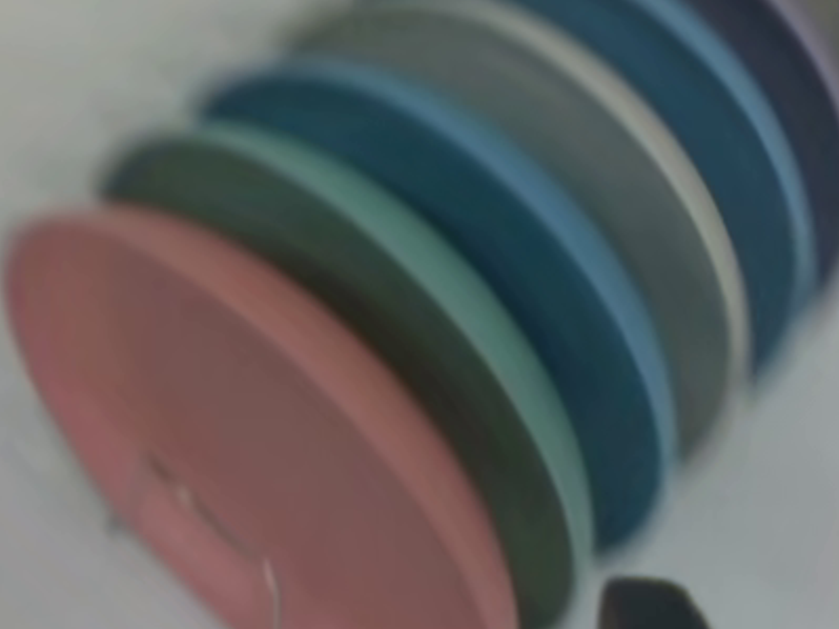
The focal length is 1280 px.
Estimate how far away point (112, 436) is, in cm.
44.8
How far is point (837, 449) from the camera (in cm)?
52.3
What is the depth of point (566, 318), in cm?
32.5
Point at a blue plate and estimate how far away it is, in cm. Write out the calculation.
Pixel: (501, 209)
Opposite edges: (304, 62), (669, 463)
Apparent span = √((669 - 304)² + (463 - 62)²) = 542 px
Actual span ≈ 14.6 cm
Depth = focal length × actual span / apparent span = 1280 × 14.6 / 542 = 34.5 cm
